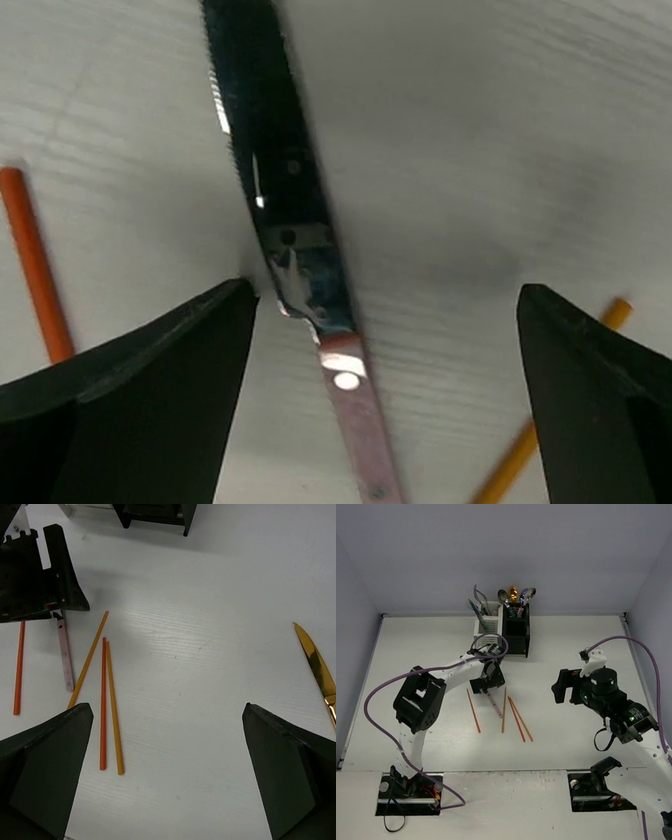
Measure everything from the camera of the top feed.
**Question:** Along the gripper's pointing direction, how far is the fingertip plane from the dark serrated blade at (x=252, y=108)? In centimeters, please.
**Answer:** Approximately 1.9 centimeters

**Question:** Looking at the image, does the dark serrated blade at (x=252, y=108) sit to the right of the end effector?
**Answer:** Nope

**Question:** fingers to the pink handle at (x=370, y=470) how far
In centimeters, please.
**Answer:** Approximately 6.8 centimeters

